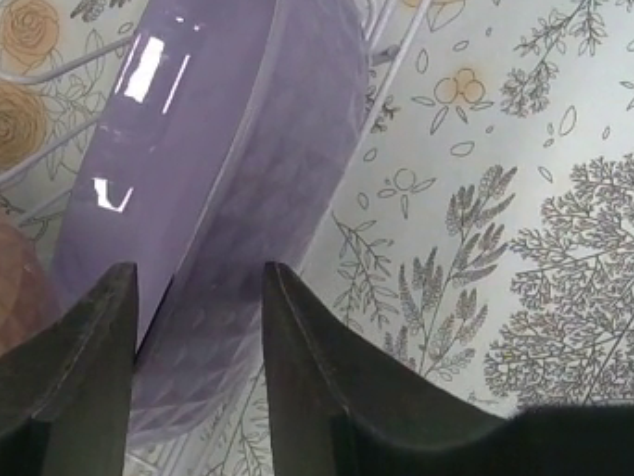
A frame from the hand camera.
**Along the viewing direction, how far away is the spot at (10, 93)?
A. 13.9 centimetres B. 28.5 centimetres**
B.

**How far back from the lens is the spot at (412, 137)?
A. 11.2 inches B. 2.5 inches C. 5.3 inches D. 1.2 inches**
A.

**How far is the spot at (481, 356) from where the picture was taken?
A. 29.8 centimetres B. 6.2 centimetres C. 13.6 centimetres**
A.

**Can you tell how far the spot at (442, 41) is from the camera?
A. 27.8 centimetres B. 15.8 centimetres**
A.

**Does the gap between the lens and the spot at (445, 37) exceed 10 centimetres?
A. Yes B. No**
A.

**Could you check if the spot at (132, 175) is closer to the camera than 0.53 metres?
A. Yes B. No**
A.

